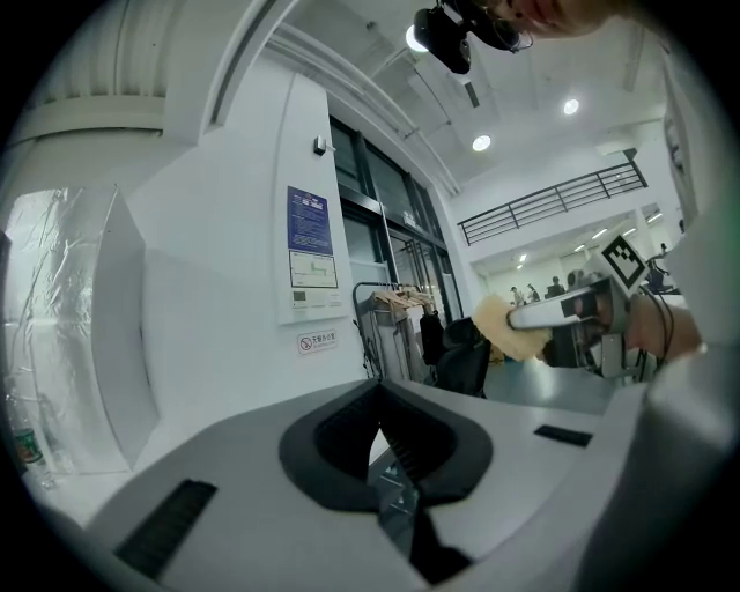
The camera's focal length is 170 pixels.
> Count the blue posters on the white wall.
One blue poster
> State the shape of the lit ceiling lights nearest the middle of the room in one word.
Round
> Can you tell if the sponge at (496, 324) is more than 30 cm away from the camera? Answer yes or no.
No.
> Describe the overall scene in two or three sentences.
This is a fisheye view of a bright indoor space with white walls, a high ceiling and round lights. A person leans in at the upper right, and a gripper-like device on the right holds a yellowish sponge. A clothes rack with hangers stands near tall dark-framed windows, and a railing runs along an upper level.
> Range to the point at (327, 291)? (Unit: cm)
Approx. 97.7 cm.
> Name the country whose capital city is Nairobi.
Kenya
> dist the sponge at (496, 324) to the point at (370, 323)? (Unit: cm)
Approx. 105.3 cm.
